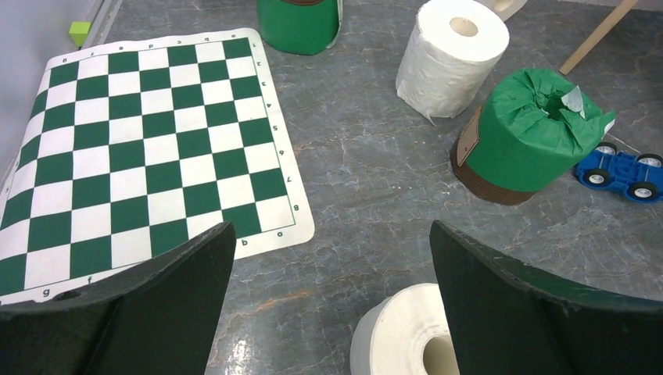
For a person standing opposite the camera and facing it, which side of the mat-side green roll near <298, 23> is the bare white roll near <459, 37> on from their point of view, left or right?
Left
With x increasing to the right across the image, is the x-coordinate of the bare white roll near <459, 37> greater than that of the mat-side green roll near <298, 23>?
Yes
